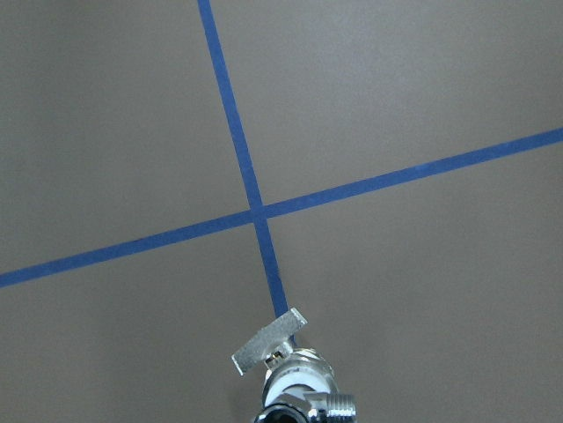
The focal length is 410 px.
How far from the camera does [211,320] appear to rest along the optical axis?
0.973 feet

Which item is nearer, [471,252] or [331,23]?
[471,252]

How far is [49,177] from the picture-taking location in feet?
1.06

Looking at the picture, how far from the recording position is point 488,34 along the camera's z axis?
1.060 ft

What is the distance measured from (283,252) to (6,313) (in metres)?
0.22

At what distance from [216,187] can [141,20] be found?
163 mm

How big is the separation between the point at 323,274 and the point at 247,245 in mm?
60

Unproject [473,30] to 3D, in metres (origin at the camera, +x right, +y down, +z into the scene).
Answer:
(0.154, -0.144, 0.325)

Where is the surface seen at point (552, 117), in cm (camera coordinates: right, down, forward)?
(20.6, -7.0, 30.7)

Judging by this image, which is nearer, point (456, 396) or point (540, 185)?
point (456, 396)

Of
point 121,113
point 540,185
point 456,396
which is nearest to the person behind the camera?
point 456,396

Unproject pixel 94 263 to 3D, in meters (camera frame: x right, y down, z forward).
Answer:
(-0.143, 0.040, 0.310)

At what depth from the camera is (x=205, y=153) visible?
32.0 centimetres

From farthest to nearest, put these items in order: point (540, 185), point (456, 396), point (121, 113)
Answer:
point (121, 113)
point (540, 185)
point (456, 396)

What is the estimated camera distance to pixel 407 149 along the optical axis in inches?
12.21

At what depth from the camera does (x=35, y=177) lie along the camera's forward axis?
326 millimetres

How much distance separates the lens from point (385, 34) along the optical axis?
1.080 feet

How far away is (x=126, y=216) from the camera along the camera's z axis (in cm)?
31.5

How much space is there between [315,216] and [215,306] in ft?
0.33

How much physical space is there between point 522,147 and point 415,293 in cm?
13.7

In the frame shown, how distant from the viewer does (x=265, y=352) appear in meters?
0.24

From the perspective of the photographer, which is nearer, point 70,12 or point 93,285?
point 93,285

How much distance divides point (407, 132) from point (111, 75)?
0.25 metres
